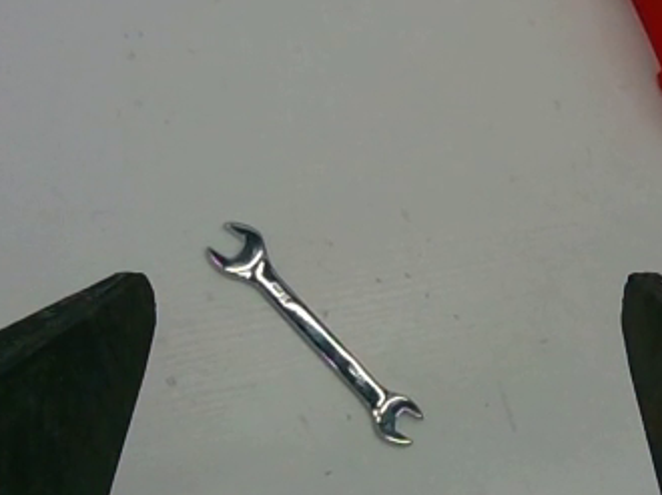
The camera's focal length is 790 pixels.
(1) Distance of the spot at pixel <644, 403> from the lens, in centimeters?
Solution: 13.4 centimeters
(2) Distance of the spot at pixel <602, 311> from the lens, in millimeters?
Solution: 464 millimeters
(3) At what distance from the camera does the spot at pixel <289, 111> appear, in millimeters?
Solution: 460 millimeters
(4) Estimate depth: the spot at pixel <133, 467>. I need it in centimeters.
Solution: 38.0 centimeters
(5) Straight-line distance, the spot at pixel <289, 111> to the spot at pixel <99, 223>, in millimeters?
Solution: 124 millimeters
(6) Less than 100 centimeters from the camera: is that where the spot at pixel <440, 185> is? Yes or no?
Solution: yes
